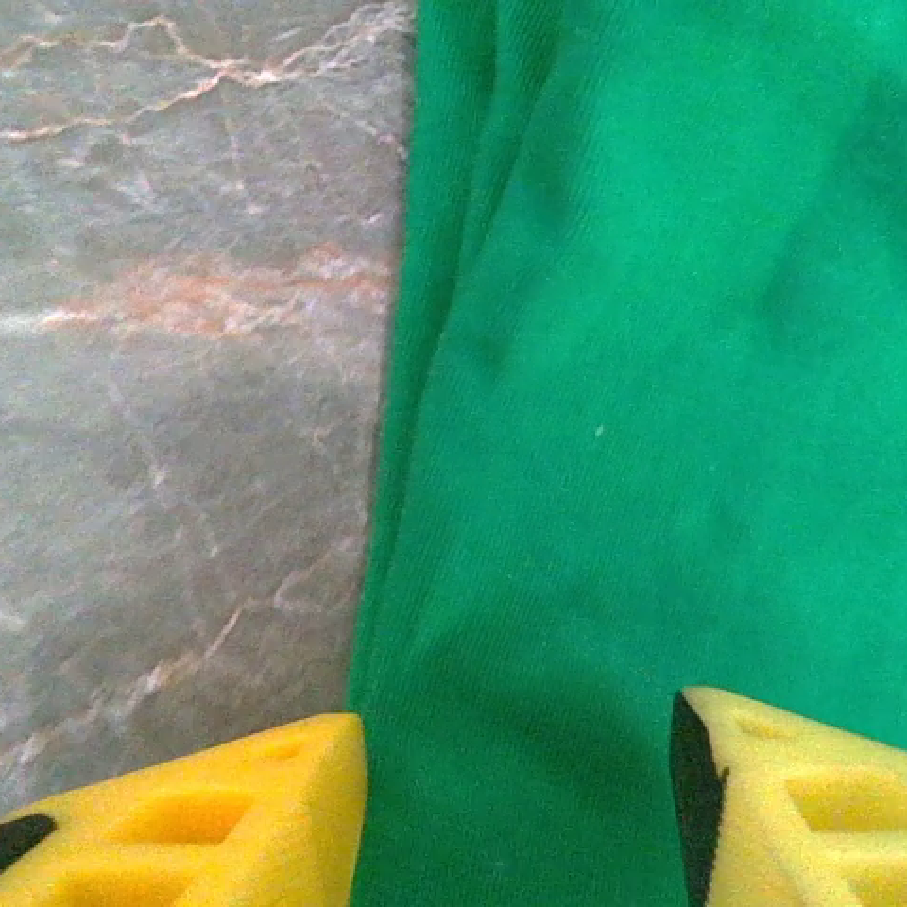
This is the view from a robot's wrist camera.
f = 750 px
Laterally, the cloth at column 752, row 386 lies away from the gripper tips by four centimetres to the right.
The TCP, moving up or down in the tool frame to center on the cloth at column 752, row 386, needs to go three centimetres up.
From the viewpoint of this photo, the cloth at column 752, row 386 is twelve centimetres away.
